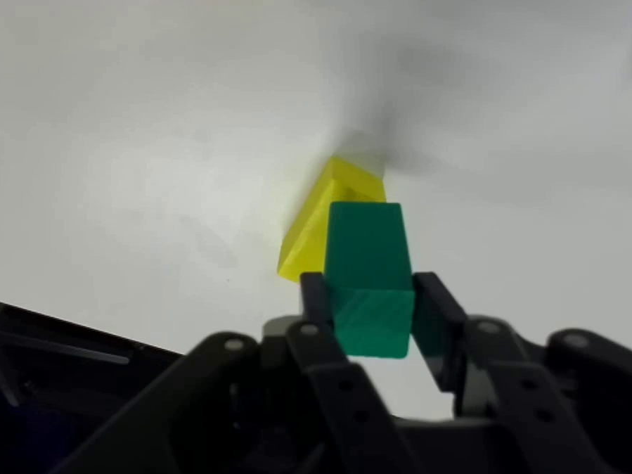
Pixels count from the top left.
### Compute the norm of the vector from the yellow block near column 310, row 239 to the green block near column 366, row 247.
(A) 292 mm (B) 29 mm (C) 136 mm (D) 63 mm
(D) 63 mm

### Compute the norm of the vector from point column 36, row 407 to point column 234, row 292.
(A) 2128 mm (B) 1409 mm
(B) 1409 mm

### Compute the norm of the vector from point column 566, row 237 to point column 527, row 93.
(A) 44 mm (B) 82 mm
(B) 82 mm

### Compute the norm of the vector from point column 447, row 189 to point column 248, row 64.
(A) 55 mm (B) 27 mm (C) 115 mm (D) 238 mm
(C) 115 mm

